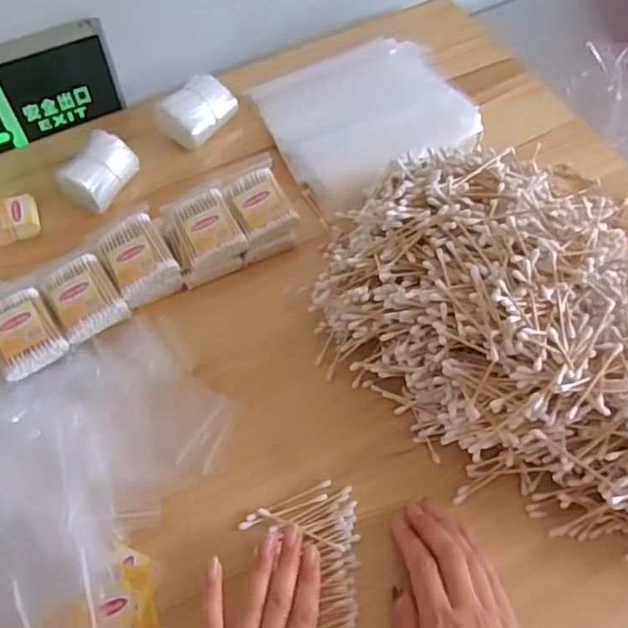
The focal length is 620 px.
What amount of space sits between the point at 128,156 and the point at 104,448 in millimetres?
312

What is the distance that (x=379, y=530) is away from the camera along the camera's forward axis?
18.41 inches

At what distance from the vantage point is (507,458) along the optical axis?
461mm

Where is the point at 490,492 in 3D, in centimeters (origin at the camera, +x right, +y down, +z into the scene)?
(13.5, 13.7, 47.7)

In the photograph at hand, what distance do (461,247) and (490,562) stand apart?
23.0 centimetres

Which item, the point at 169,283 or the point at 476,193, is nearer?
the point at 476,193

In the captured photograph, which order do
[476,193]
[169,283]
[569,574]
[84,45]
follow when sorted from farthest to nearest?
1. [84,45]
2. [169,283]
3. [476,193]
4. [569,574]

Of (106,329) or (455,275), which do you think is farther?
(106,329)

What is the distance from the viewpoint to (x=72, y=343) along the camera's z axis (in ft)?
1.74

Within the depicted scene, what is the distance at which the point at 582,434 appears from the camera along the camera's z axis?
445 mm

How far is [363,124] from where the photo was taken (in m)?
0.69

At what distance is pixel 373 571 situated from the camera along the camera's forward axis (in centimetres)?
45.3

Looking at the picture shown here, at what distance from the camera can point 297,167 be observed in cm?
64.0

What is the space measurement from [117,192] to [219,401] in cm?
25.8

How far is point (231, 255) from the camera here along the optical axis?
574 mm

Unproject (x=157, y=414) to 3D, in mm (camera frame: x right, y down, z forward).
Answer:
(-129, 83, 509)

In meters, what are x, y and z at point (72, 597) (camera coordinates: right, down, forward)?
(-0.173, 0.203, 0.440)

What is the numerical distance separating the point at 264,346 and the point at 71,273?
0.19 m

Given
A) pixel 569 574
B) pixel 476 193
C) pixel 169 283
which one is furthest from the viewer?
pixel 169 283

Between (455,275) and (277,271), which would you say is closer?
(455,275)

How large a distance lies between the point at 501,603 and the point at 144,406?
12.04 inches

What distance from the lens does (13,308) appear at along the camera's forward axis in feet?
1.75

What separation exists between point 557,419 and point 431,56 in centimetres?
49.9
